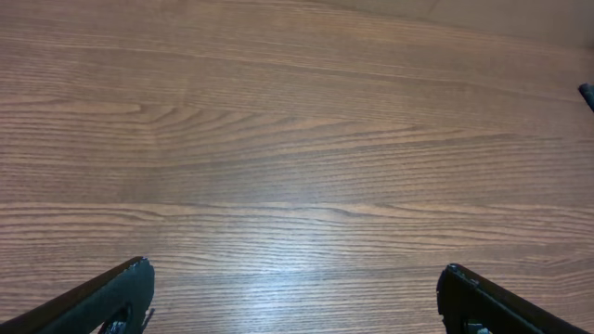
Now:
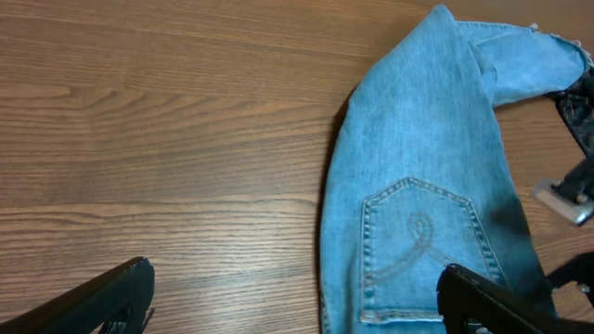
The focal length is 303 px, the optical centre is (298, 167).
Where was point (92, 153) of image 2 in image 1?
[156, 160]
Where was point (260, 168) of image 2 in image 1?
[299, 178]
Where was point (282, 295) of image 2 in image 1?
[317, 297]
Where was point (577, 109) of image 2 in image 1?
out of view
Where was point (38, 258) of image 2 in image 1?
[111, 247]
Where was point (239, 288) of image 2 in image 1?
[278, 286]
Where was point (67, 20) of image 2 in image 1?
[140, 50]
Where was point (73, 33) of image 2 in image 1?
[144, 60]
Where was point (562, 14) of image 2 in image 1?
out of view
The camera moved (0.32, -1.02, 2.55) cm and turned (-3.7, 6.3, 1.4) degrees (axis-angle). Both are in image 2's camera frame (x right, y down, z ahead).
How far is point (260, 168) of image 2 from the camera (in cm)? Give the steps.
Match in image 1: (299, 178)
Lens distortion: small
Without the rotation = (299, 178) rotated by (3.7, -6.3, -1.4) degrees = (266, 159)
Disparity in y = 159 − 168 = -9 px, too small to triangulate
Depth by eye ≈ 32.0 cm
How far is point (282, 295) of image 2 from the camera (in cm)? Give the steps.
Match in image 1: (317, 297)
Lens distortion: small
Without the rotation = (317, 297) rotated by (3.7, -6.3, -1.4) degrees = (286, 274)
Disparity in y = 274 − 295 = -21 px
Pixels from centre = 274 − 167 = 107 px
Depth = (focal length × move down − pixels from centre × move ahead) / disparity = (303 × (-1.02) − 107 × 2.55) / (-21) = (-309.06 − 272.85) / (-21) = -581.91 / (-21) = 27.7 cm
